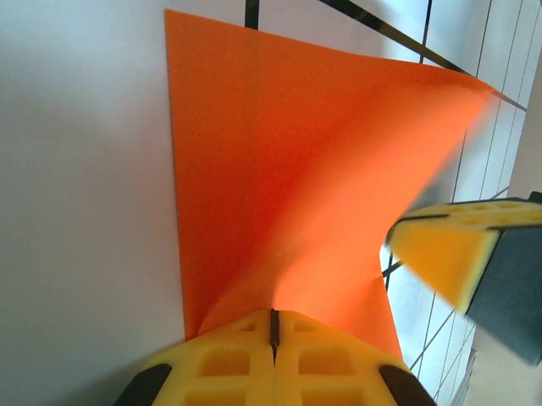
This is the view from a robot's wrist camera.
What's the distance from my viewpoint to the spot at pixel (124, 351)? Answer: ~64 mm
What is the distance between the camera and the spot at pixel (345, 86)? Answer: ~100 mm
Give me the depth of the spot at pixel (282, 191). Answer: ~90 mm
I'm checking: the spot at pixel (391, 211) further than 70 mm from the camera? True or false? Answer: true
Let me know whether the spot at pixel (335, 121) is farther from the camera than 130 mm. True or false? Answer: false
